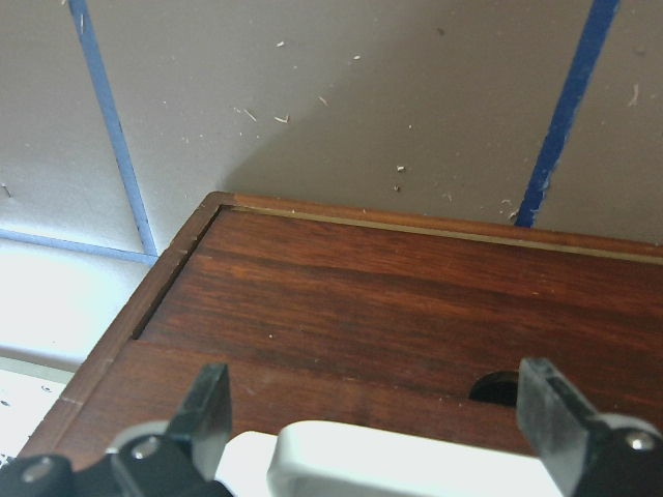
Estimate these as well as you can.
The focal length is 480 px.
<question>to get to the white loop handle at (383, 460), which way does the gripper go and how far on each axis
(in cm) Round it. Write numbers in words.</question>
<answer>right zero centimetres; down four centimetres; forward zero centimetres</answer>
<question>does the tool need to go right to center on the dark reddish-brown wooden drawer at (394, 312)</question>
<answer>yep</answer>
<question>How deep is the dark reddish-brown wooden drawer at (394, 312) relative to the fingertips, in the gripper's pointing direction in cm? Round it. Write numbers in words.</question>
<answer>six centimetres</answer>
